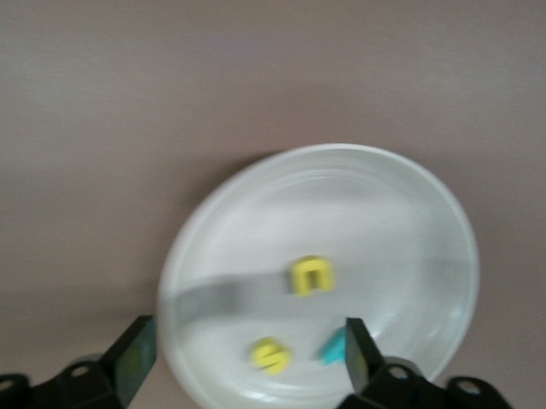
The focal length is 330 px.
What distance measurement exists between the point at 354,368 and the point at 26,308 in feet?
0.643

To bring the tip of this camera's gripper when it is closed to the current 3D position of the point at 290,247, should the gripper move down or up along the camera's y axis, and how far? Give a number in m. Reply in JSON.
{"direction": "up", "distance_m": 0.033}

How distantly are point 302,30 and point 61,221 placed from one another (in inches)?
7.03

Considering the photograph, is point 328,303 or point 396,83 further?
point 328,303

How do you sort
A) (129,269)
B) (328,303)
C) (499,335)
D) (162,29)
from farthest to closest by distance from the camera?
(499,335) → (328,303) → (129,269) → (162,29)

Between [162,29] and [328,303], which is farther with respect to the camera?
[328,303]

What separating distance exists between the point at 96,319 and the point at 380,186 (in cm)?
19.8

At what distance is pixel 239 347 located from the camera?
8.70 inches

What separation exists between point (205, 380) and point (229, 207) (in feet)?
0.377

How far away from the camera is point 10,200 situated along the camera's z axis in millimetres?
185

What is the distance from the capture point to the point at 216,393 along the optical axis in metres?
0.214

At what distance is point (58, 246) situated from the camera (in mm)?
194

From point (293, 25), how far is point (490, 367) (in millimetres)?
300

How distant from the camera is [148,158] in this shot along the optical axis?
0.191 meters

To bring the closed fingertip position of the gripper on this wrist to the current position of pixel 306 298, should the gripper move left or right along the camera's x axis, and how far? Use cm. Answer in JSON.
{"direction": "right", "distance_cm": 3.2}

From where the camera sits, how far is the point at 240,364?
22.3 centimetres

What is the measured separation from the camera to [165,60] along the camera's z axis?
0.181 m

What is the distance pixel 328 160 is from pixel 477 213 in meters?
0.126

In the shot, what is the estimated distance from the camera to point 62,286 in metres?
0.200

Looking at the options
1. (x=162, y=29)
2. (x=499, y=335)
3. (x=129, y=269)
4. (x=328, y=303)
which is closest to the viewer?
(x=162, y=29)

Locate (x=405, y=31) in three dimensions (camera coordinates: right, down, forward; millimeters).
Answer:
(79, -106, 198)

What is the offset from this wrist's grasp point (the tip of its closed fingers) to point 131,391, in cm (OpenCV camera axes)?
(-4.4, 1.1, -4.0)

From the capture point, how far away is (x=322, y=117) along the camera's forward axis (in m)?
0.202

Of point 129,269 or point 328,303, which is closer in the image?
point 129,269

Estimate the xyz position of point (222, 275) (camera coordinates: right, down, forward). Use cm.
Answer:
(-3.3, 4.3, 20.5)

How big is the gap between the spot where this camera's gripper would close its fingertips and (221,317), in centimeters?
5.6

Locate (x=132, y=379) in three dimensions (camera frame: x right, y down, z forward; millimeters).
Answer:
(-54, 66, 125)
